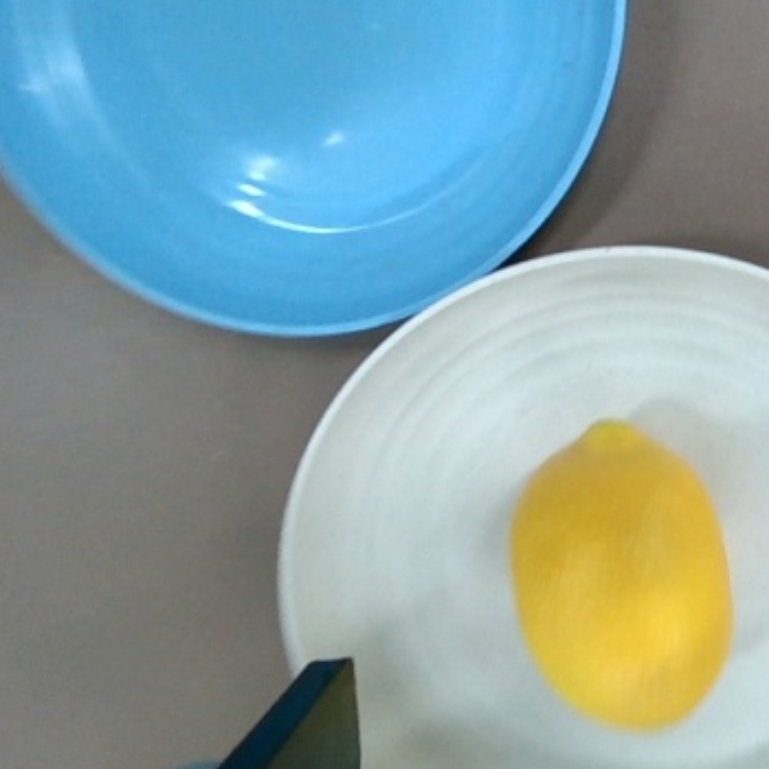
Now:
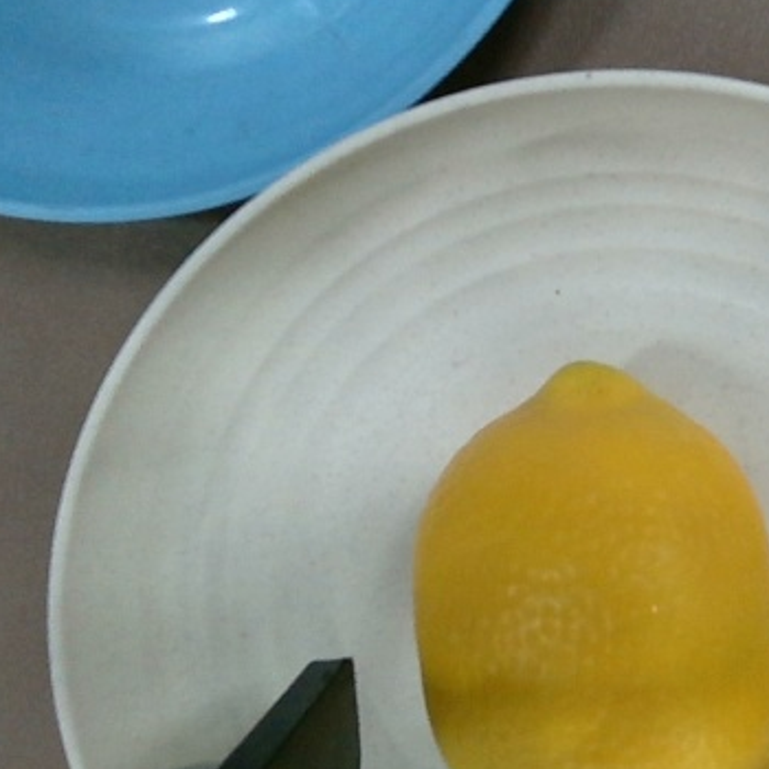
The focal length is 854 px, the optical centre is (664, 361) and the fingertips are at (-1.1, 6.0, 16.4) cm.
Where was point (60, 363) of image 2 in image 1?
[269, 414]
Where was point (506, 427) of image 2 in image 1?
[559, 460]
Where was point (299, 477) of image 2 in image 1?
[423, 486]
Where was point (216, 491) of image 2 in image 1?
[373, 495]
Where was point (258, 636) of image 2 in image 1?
[397, 581]
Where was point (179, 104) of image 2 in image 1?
[346, 248]
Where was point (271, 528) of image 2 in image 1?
[405, 517]
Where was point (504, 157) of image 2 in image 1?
[556, 287]
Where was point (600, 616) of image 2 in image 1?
[617, 575]
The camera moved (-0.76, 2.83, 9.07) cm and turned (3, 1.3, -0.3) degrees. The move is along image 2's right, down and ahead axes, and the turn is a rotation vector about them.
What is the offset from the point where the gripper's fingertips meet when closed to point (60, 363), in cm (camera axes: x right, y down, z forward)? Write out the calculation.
Match in image 1: (269, 414)
Lens distortion: small
Corrected for the turn = (269, 414) rotated by (-3, -1.3, 0.3) degrees = (243, 458)
Shift in x = 243 − 60 = 183 px
Pixels from centre = 243 − 664 = -421 px
Depth = (focal length × move right − pixels from centre × move ahead) ÷ shift = (854 × (-0.76) − (-421) × 9.07) ÷ 183 = (-649.04 − (-3818.47)) ÷ 183 = 3169.43 ÷ 183 = 17.3 cm
Right of the camera ≈ -12.4 cm
Down from the camera ≈ 0.0 cm
Offset = (right, down, depth) − fingertips = (-12.4, 0.0, 17.3) − (-1.1, 6.0, 16.4) = (-11.3, -6.0, 0.9) cm
Between the fingers? no
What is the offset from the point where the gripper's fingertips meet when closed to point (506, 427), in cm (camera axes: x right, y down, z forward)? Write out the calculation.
Match in image 1: (559, 460)
Lens distortion: small
Corrected for the turn = (559, 460) rotated by (-3, -1.3, 0.3) degrees = (538, 505)
Shift in y = 505 − 427 = 78 px
Pixels from centre = 505 − 361 = 144 px
Depth = (focal length × move down − pixels from centre × move ahead) ÷ shift = (854 × 2.83 − 144 × 9.07) ÷ 78 = (2416.82 − 1306.08) ÷ 78 = 1110.74 ÷ 78 = 14.2 cm
Right of the camera = (x − centre x) × depth ÷ focal length = (506 − 664) × 14.2 ÷ 854 = -2.6 cm
Down from the camera = (y − centre y) × depth ÷ focal length = (427 − 361) × 14.2 ÷ 854 = 1.1 cm
Offset = (right, down, depth) − fingertips = (-2.6, 1.1, 14.2) − (-1.1, 6.0, 16.4) = (-1.5, -4.9, -2.2) cm
Between the fingers? no
